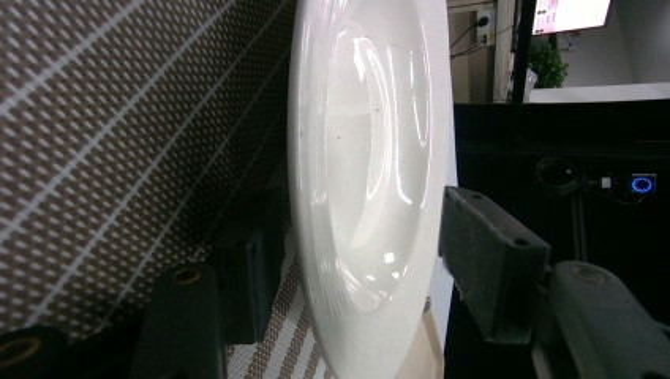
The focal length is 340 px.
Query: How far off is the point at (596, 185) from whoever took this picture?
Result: approx. 48.3 inches
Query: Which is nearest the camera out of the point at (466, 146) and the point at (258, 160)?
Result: the point at (258, 160)
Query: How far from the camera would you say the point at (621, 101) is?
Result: approx. 46.6 inches
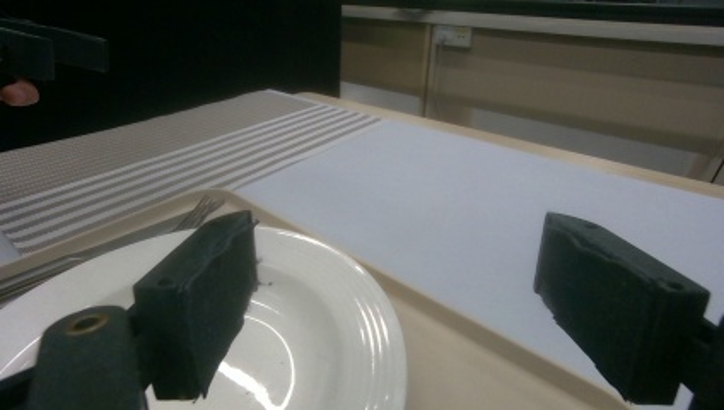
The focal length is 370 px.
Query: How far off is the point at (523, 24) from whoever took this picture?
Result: approx. 45.5 inches
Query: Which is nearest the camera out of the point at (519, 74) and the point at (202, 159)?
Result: the point at (202, 159)
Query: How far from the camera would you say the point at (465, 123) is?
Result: approx. 56.8 inches
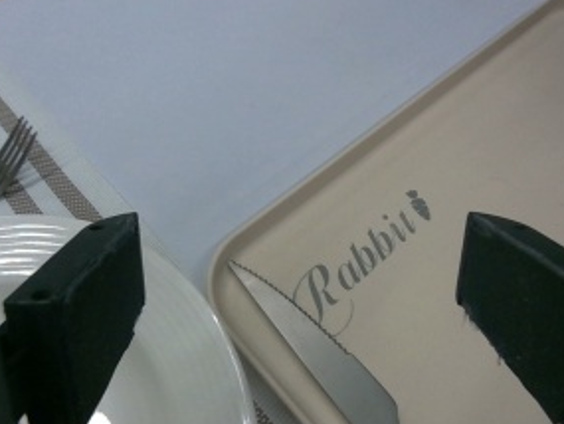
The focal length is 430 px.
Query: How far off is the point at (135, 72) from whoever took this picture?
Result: approx. 11.8 inches
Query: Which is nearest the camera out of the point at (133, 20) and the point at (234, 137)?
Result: the point at (234, 137)
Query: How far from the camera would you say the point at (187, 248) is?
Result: approx. 8.9 inches
